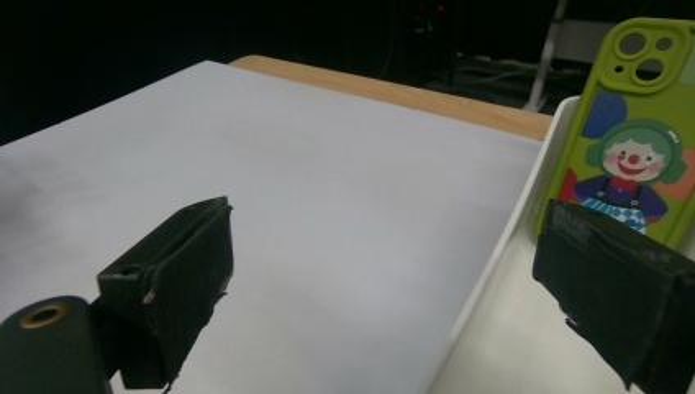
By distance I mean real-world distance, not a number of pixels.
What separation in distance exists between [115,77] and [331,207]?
1.04 metres

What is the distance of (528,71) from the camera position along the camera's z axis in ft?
6.44

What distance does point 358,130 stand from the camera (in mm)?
407

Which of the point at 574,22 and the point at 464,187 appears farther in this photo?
the point at 574,22

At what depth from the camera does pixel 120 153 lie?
405 mm

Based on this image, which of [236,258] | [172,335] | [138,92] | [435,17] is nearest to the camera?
[172,335]

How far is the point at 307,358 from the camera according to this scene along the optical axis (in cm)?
21.2

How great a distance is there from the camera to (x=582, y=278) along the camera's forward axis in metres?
0.08

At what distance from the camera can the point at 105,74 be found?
1008 mm

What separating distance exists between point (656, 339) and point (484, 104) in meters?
0.46

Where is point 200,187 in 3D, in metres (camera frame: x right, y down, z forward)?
(-0.142, -0.008, 0.346)

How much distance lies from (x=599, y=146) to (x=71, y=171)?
48.6cm

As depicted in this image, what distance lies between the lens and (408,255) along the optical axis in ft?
0.87

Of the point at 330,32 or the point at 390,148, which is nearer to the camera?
the point at 390,148

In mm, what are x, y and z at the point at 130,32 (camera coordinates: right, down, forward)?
(-636, -481, 1038)

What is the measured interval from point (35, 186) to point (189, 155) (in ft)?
0.51

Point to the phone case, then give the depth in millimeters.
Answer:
[633,138], 217 millimeters

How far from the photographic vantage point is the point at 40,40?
0.85 m
